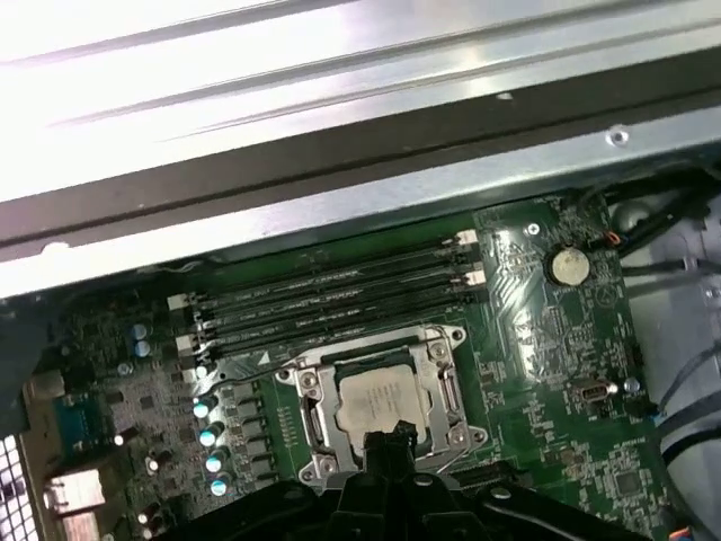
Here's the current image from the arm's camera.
What's the distance to the spot at pixel 288,434 from the camera position (inches)? Use a full sentence.

The scene depth at the spot at pixel 288,434 is 9.4 inches.

Compute the norm of the vector from the spot at pixel 442,352 to the spot at pixel 51,387. Measure in inches. Use a full sentence.

The real-world distance between the spot at pixel 442,352 and the spot at pixel 51,387 is approximately 7.6 inches.

I need to know which is nearer the camera, the spot at pixel 713,138 or the spot at pixel 593,192. Use a full sentence.

Weighing the spot at pixel 713,138 against the spot at pixel 593,192 for camera distance, the nearer is the spot at pixel 713,138.

Answer this for the image: the spot at pixel 442,352 closer to the camera than the spot at pixel 50,336?

No.

Please tell me the depth of the spot at pixel 359,27 as seen from the camera. Measure in inches. Use a full sentence.

The image puts the spot at pixel 359,27 at a depth of 10.2 inches.

